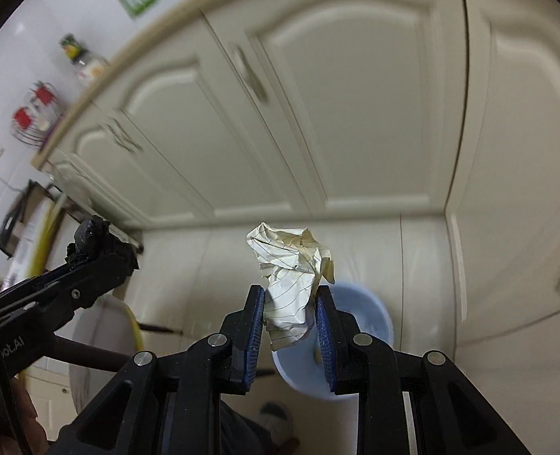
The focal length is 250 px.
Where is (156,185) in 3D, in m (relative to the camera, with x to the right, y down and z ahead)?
(-0.431, -0.149, 0.776)

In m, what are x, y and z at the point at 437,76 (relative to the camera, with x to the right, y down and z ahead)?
(0.268, -0.264, 0.300)

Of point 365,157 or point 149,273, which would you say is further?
point 149,273

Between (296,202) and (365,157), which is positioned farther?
(296,202)

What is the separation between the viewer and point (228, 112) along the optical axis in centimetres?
47.4

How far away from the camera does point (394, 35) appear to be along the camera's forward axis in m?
0.26

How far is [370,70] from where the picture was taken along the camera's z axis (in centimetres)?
33.5

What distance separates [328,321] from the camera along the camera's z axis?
0.09 meters

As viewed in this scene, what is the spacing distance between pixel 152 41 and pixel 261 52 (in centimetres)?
21.6

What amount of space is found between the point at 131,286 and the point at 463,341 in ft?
4.55

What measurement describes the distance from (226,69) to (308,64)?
151 millimetres

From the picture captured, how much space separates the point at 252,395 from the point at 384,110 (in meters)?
0.84

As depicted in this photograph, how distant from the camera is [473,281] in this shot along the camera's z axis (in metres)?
0.43

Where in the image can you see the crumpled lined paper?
(292, 282)

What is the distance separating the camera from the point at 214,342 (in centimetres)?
7.9

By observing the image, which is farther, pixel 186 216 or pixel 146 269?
pixel 146 269

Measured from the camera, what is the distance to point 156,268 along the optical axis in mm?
1061

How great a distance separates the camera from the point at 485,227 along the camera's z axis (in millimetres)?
376
